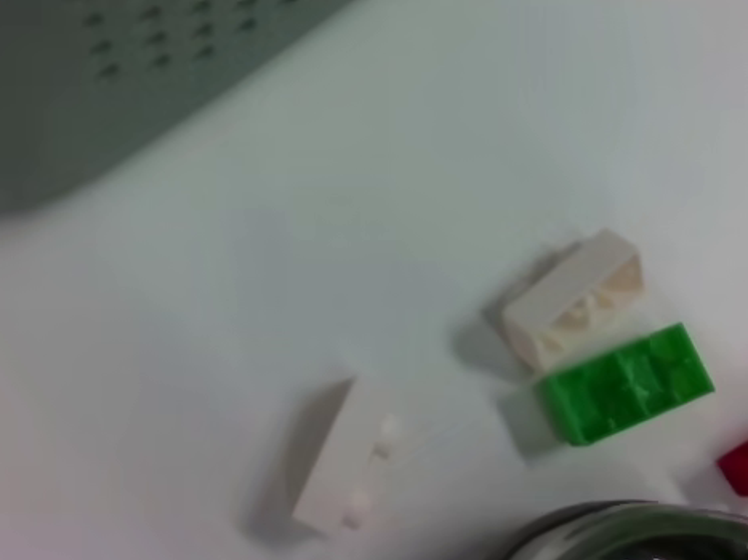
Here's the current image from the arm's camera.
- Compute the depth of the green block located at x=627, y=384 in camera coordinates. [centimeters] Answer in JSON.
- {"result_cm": 21.2}
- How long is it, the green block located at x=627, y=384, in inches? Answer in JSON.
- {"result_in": 1.4}
